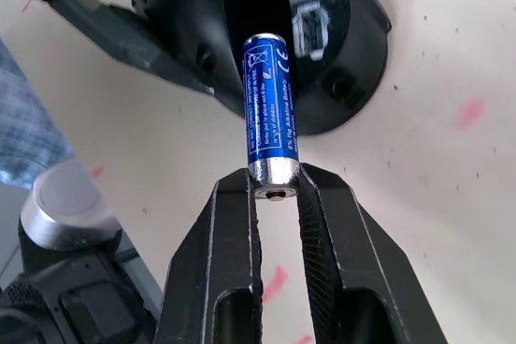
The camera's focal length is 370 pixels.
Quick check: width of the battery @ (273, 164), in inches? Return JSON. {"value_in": 0.5}
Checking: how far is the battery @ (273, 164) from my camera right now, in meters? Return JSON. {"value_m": 0.097}
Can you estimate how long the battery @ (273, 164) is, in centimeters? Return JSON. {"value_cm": 5.2}
